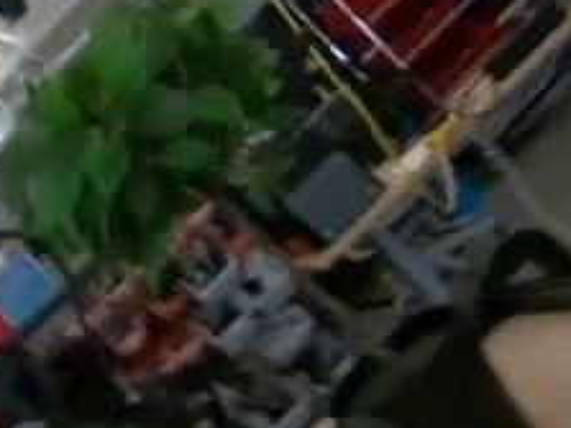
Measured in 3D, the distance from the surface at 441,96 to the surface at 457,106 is 0.33m.
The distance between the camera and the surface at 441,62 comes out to 3.22m.
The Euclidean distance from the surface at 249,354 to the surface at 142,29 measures 2.01m.
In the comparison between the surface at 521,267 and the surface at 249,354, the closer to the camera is the surface at 521,267.
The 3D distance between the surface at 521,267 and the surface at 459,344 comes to 0.29m.
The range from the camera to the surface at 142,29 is 0.53m.
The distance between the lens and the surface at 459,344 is 0.57m.
